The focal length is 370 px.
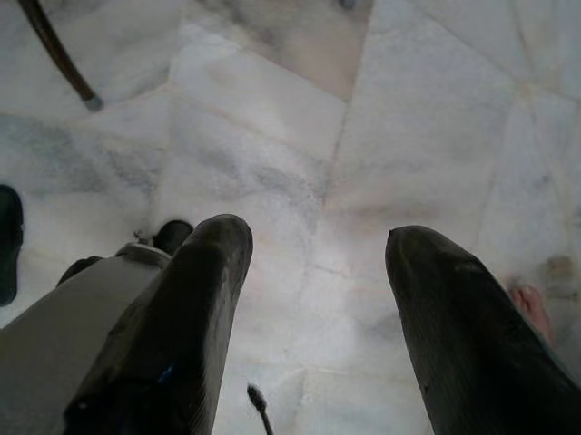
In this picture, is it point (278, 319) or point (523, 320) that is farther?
point (278, 319)

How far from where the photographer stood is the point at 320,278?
674 millimetres

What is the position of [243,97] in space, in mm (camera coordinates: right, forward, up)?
(-80, 625, 197)

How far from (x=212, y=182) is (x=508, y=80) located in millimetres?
603

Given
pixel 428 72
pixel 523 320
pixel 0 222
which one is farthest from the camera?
pixel 428 72

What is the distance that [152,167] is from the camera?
0.61 meters

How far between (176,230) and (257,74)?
296mm

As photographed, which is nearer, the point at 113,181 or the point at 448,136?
the point at 113,181

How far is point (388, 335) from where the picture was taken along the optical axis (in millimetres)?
707

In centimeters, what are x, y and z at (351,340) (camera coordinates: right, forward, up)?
(11.5, 69.5, -24.1)

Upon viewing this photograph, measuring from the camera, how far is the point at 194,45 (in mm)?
607

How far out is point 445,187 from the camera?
27.68 inches

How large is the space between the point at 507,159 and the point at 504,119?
0.08 meters

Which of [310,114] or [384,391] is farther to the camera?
[384,391]

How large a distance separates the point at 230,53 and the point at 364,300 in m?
0.50

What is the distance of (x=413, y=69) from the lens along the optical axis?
2.218 ft

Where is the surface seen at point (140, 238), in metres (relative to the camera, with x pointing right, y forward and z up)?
(-0.251, 0.613, -0.043)

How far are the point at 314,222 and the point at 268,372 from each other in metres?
0.29

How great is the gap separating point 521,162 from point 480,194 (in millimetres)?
110

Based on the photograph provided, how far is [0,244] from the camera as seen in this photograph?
0.57 metres

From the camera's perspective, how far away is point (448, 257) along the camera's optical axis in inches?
2.94

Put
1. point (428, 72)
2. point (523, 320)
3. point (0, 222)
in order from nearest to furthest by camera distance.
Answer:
point (523, 320), point (0, 222), point (428, 72)

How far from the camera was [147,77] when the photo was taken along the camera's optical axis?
59.7cm
